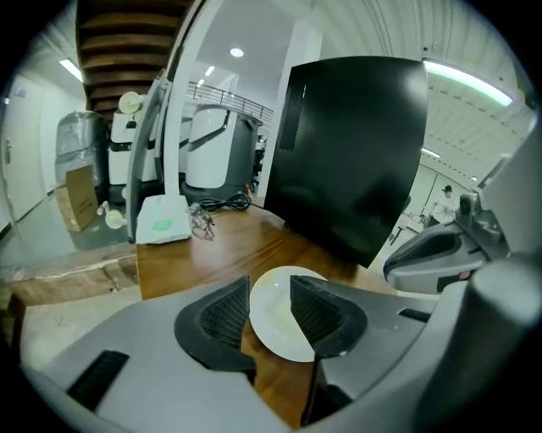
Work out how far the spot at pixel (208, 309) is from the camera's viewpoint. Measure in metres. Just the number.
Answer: 0.051
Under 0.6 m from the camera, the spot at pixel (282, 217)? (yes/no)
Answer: yes
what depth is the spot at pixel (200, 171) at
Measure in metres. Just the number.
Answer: 1.295
